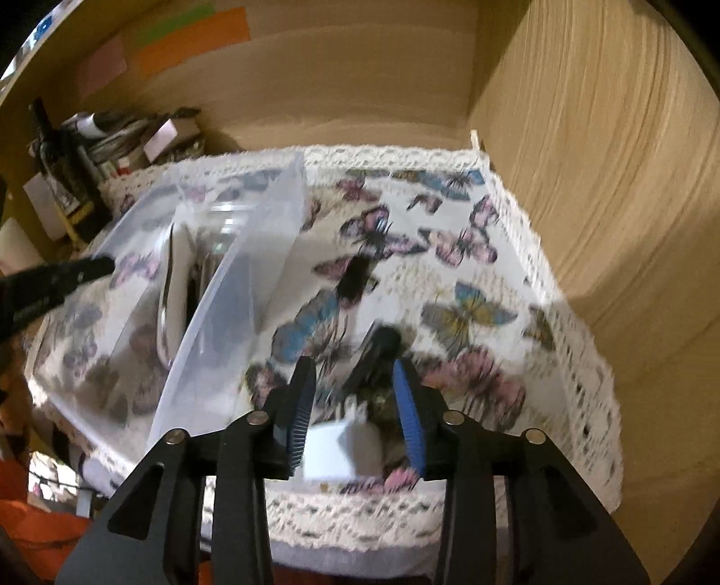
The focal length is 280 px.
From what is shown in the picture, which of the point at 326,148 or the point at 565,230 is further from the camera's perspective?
the point at 326,148

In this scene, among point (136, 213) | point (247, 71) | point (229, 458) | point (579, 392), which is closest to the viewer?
point (229, 458)

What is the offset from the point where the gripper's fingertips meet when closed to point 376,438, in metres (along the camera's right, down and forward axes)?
(0.011, 0.038, 0.004)

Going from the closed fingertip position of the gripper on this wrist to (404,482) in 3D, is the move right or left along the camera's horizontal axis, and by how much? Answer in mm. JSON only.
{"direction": "right", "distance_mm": 29}

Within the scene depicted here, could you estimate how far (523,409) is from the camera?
0.479 feet

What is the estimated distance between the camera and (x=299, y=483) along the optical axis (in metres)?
0.13

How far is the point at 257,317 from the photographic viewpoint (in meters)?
0.20

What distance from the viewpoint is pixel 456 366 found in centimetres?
17.4

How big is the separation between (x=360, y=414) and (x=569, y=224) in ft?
0.64

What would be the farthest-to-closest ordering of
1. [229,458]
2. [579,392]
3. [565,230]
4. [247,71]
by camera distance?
[247,71] > [565,230] > [579,392] > [229,458]

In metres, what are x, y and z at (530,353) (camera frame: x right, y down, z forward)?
(0.124, 0.039, 0.163)

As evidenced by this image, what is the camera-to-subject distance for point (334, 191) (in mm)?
301

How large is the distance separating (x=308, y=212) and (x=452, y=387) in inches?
8.52

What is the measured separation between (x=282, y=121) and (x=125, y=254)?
0.30 metres

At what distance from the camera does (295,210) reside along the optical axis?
0.24 metres

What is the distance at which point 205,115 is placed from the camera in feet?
1.10

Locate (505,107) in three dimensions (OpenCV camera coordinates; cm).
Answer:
(16.5, -20.6, 21.4)

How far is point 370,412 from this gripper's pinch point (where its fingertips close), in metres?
0.04

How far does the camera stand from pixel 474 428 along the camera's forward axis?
72 mm

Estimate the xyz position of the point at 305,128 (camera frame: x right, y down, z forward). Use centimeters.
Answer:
(-7.3, -26.4, 37.1)

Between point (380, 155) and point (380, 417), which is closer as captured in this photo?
point (380, 417)

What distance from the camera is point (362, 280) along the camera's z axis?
226 millimetres

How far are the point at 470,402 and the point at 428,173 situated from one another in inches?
10.85

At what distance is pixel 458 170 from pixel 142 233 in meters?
0.42

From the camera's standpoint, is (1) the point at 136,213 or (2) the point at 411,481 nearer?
(2) the point at 411,481

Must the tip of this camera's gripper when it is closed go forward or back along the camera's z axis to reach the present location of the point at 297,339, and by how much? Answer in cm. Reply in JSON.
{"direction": "forward", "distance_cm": 6.6}

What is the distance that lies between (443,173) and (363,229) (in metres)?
0.14
